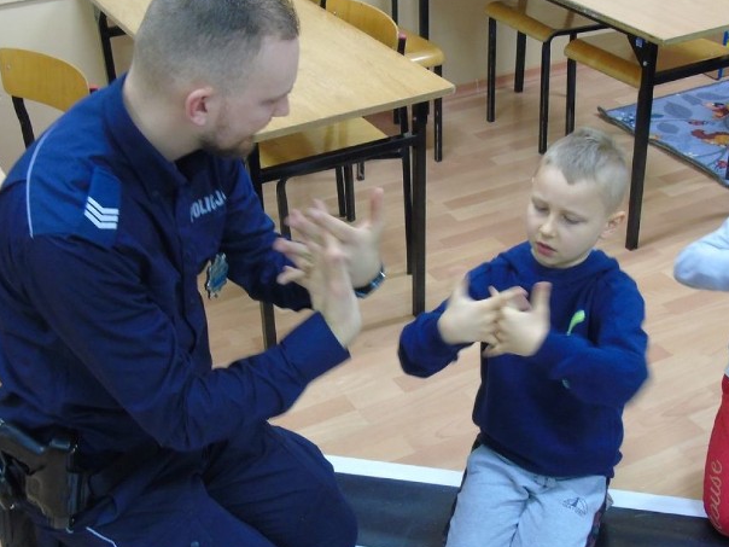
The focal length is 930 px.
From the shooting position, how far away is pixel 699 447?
2222 mm

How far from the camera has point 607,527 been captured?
2.00m

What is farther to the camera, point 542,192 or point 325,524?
point 325,524

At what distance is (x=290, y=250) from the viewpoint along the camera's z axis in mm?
1601

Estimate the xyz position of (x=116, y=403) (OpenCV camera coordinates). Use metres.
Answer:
(-0.40, 0.21, 1.54)

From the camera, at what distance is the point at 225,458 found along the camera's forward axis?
1.83 meters

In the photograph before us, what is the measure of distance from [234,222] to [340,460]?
29.7 inches

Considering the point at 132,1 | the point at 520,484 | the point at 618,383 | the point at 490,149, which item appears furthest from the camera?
the point at 490,149

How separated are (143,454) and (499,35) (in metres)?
3.10

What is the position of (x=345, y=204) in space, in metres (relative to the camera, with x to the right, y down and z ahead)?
(-0.06, -0.24, 3.23)

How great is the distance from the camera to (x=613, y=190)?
153 cm

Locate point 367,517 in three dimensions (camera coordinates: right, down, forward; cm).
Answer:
(1, 54, 208)

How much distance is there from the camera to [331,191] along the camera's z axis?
3.49 meters

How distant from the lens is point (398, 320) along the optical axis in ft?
9.05

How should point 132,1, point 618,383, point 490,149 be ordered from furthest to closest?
1. point 490,149
2. point 132,1
3. point 618,383

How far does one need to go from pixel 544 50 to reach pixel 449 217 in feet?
2.49

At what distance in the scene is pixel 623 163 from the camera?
1564 millimetres

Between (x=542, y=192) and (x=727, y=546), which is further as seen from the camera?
(x=727, y=546)

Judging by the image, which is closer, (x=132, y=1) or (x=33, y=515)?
(x=33, y=515)

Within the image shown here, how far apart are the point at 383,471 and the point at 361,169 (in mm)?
1643

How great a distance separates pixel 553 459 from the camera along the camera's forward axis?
5.70 ft

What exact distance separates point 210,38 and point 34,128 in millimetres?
2486

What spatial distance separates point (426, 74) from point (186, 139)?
117cm
